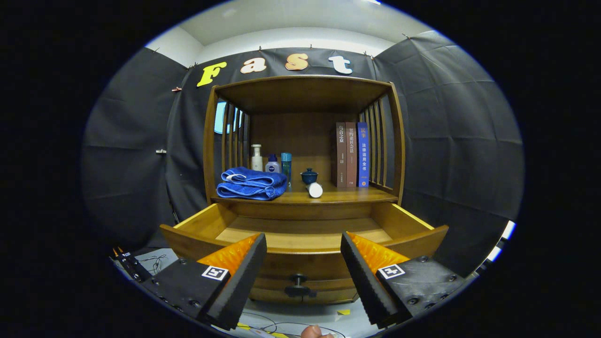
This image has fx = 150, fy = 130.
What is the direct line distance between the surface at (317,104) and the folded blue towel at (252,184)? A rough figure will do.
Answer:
45 centimeters or so.
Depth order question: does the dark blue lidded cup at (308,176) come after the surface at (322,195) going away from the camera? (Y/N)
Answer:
Y
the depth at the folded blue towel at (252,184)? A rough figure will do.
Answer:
That's 39 centimeters.
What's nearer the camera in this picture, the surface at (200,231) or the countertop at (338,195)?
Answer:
That would be the surface at (200,231).
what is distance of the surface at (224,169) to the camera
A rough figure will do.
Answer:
Roughly 48 centimeters.
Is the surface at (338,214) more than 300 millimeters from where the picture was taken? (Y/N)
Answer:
Y
